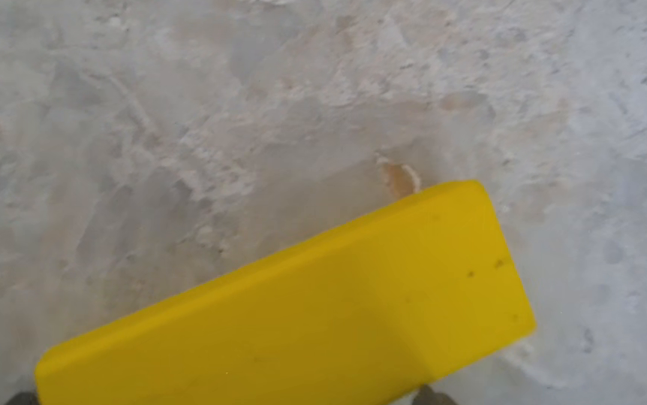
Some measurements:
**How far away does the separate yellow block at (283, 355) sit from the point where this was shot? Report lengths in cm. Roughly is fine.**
Around 9 centimetres

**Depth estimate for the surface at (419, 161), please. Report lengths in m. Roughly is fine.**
Around 0.12 metres

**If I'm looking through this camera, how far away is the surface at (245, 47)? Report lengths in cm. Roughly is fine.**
Around 11 centimetres

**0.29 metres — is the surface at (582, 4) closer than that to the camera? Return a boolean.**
True

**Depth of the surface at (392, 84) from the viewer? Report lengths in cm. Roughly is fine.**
Around 12 centimetres

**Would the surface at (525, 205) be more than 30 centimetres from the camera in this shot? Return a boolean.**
False

